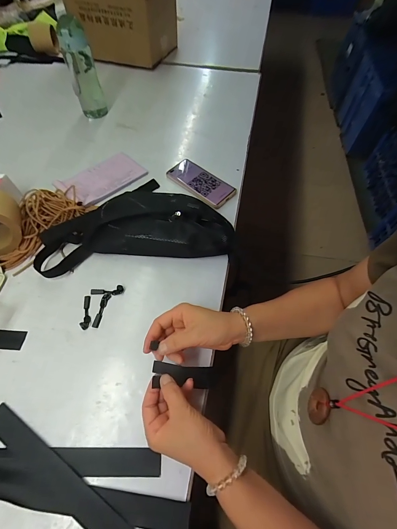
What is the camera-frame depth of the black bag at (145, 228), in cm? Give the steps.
Edges: (34, 257), (233, 231)
Physical size across the line of sight: about 41.0 cm
Apparent size = sqrt((233 - 34)^2 + (257 - 231)^2) = 201 px
Focal length: about 260 px
Distance from the camera = focal length * physical size / apparent size = 260 * 41.0 / 201 = 53.0 cm
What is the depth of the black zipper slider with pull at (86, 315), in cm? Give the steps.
Edges: (89, 295), (83, 330)
Physical size across the line of sight: about 6.1 cm
Apparent size = sqrt((89 - 83)^2 + (330 - 295)^2) = 36 px
Distance from the camera = focal length * physical size / apparent size = 260 * 6.1 / 36 = 44.1 cm
